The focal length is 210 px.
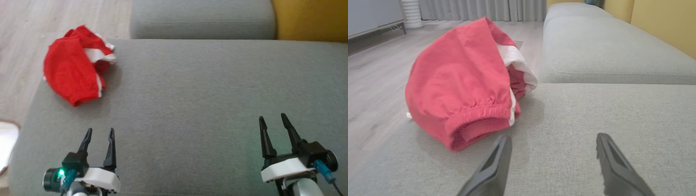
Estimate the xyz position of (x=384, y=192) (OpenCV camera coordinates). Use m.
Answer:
(-0.154, 0.106, 0.248)

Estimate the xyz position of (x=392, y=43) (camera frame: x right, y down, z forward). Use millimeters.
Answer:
(-1386, -584, 2558)

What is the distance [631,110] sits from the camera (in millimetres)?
337

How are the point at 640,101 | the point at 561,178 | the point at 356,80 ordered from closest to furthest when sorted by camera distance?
the point at 561,178 < the point at 640,101 < the point at 356,80

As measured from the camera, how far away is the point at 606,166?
81mm

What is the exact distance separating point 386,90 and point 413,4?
2.187 metres

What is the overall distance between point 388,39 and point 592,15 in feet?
7.481

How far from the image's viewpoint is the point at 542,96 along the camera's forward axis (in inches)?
16.16

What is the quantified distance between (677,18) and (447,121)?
109.2 centimetres

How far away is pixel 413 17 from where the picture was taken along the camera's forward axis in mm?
3206

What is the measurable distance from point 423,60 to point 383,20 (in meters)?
2.748

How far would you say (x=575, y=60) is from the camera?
685 mm

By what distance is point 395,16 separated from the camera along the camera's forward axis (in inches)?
110.15

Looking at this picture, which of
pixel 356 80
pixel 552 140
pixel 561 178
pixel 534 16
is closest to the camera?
pixel 561 178

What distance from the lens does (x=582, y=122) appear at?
31.6cm

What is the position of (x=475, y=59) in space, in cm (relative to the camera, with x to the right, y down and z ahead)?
(-5.8, -4.8, 29.3)

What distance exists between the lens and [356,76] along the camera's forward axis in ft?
5.475

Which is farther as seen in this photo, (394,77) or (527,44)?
(527,44)

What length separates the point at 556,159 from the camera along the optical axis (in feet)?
0.829

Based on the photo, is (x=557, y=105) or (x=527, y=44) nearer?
(x=557, y=105)

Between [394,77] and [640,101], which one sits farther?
[394,77]

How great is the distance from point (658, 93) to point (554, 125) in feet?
0.790

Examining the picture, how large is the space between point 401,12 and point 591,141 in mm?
3259
